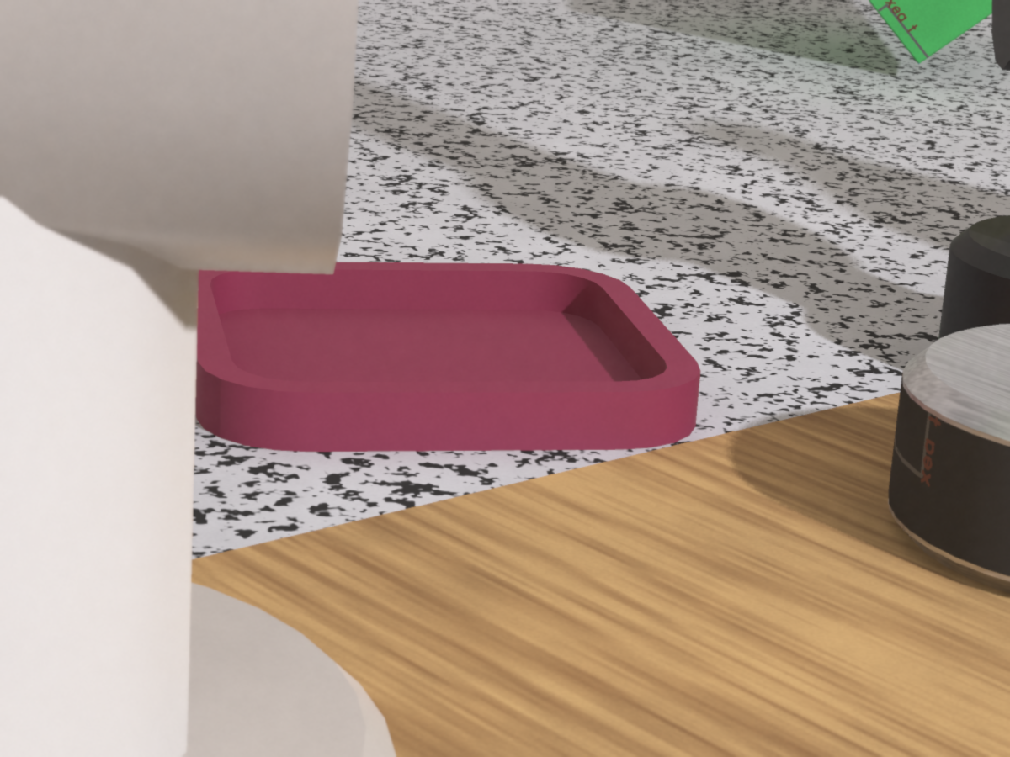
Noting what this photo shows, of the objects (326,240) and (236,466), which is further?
(236,466)

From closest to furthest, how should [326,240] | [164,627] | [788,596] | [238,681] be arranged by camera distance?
1. [326,240]
2. [164,627]
3. [238,681]
4. [788,596]

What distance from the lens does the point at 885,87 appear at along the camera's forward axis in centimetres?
97.4

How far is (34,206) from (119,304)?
17mm

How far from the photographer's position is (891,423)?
1.799 feet

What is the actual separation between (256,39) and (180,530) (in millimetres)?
73

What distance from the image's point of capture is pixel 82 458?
0.854 ft

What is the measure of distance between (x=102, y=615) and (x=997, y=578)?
0.748ft

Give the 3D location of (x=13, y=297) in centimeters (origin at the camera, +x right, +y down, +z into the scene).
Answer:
(-5.1, -0.8, 24.8)

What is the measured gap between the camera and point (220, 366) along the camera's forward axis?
1.691 ft

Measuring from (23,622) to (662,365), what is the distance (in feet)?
0.972

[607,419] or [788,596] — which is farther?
[607,419]

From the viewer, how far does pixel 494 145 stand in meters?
0.817

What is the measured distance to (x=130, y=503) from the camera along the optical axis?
26.7cm

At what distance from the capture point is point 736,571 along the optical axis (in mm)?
455

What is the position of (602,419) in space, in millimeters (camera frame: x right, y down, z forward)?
(21, 9, 517)

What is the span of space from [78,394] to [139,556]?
0.024 m

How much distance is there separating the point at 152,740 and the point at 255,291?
1.049 feet

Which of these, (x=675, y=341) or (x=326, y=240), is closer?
(x=326, y=240)

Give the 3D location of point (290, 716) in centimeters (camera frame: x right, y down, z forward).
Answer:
(-2.7, 4.3, 30.4)

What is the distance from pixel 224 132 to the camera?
0.237m

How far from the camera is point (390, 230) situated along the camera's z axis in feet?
2.278

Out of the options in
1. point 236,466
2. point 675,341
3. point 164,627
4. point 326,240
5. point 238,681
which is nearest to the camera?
point 326,240
